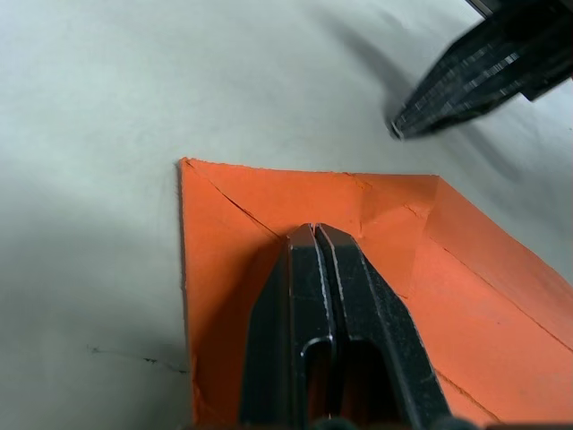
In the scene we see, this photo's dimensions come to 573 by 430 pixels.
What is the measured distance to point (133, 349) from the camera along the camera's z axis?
0.245ft

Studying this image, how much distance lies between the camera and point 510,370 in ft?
0.33

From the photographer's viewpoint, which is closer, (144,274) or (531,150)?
(144,274)

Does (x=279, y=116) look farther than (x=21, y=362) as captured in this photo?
Yes

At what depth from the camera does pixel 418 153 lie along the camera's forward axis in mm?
148

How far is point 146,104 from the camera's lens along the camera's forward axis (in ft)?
0.35

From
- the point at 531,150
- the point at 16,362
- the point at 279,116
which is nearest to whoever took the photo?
the point at 16,362

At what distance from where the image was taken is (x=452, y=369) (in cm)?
9.3

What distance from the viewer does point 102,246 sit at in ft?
0.27

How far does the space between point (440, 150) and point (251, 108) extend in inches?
3.44

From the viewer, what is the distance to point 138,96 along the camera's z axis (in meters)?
0.11

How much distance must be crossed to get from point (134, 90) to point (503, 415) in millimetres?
138

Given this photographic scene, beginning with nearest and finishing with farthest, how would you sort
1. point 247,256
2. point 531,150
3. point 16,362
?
point 16,362
point 247,256
point 531,150

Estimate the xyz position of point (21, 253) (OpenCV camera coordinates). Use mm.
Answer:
(-57, 8, 74)

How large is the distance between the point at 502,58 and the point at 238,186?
0.11m

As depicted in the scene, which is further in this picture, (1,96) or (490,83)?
(490,83)

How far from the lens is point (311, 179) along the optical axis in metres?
0.11

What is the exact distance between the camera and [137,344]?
75 millimetres

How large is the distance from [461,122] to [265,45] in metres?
0.09

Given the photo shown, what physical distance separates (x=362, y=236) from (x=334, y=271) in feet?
0.14

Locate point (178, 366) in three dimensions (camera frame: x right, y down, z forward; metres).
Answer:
(-0.023, 0.032, 0.074)

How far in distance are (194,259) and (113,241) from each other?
1.9cm

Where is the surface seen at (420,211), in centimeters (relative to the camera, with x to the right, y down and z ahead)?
(4.6, -0.1, 12.1)
